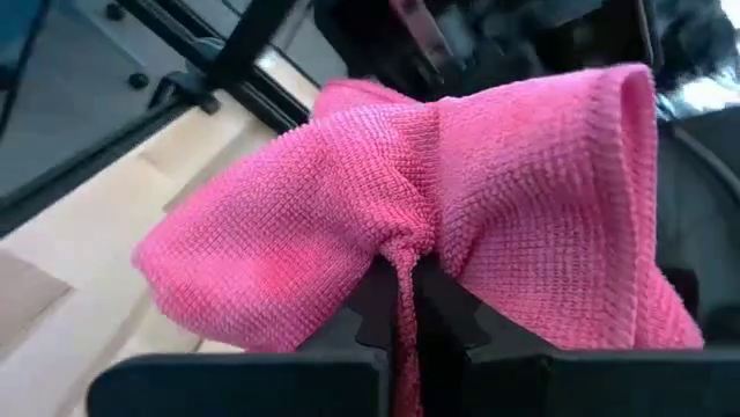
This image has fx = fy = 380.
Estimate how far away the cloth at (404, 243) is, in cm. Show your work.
True size ≈ 12.9 cm
Endpoints: (155, 292), (654, 195)
Size in pixels = sqrt((654 - 155)^2 + (292 - 195)^2) = 508 px
Depth = focal length * true size / size in pixels = 380 * 12.9 / 508 = 9.6 cm
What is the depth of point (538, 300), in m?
0.089
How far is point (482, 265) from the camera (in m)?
0.095
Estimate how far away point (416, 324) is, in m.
0.087
